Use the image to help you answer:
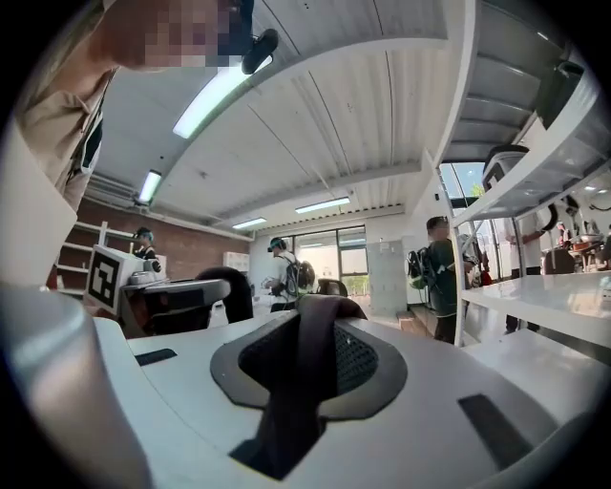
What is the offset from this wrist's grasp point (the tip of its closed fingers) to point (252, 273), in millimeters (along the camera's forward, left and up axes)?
(5254, 2278, -1057)

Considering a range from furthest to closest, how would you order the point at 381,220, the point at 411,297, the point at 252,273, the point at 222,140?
the point at 252,273
the point at 381,220
the point at 411,297
the point at 222,140

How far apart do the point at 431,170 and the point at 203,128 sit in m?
3.220

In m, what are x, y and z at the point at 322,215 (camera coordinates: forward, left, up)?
(4.621, -0.367, 0.974)

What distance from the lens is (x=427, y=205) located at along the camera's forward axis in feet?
11.334

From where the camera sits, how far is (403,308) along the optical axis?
308.4 centimetres

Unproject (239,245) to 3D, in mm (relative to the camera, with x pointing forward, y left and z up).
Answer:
(5457, 2890, -26)

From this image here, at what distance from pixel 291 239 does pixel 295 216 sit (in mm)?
1084

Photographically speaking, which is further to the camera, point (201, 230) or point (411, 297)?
point (201, 230)

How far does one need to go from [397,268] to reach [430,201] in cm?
227.5

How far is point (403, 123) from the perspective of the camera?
1313mm

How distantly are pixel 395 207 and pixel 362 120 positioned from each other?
10.000ft

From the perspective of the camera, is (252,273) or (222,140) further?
(252,273)

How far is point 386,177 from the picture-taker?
2.199m

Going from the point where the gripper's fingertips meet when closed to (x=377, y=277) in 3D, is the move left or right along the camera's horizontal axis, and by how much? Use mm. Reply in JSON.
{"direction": "right", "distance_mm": 1721}

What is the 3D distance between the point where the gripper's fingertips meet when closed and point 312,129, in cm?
208.9

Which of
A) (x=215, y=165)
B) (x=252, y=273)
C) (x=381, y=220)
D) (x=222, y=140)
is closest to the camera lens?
(x=222, y=140)

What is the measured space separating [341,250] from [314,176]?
109.29 inches

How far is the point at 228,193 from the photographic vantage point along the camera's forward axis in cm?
290.7

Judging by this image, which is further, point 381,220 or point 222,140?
point 381,220

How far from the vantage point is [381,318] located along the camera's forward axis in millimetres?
3106

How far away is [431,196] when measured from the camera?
3.413m

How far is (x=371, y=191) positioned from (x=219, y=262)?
5252 millimetres

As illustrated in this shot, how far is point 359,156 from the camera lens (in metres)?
2.003

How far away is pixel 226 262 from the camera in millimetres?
4637

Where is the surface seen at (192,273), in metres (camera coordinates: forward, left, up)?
(3.712, 3.692, -0.883)

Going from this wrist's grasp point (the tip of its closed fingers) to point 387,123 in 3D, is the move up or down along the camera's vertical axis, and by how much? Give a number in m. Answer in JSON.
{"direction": "up", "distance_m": 1.580}
